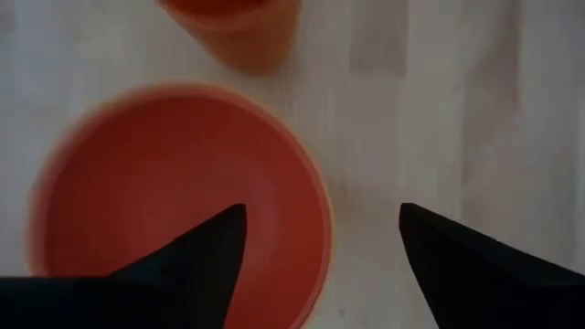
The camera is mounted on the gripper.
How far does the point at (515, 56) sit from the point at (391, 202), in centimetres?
Just about 14.9 centimetres.
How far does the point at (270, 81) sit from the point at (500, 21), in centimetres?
Just about 18.6 centimetres.
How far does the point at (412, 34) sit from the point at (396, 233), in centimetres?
Just about 15.4 centimetres.
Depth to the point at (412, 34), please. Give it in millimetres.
It's about 228 millimetres away.
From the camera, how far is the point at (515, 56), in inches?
8.9 inches or so.
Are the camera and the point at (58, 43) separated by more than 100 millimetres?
yes
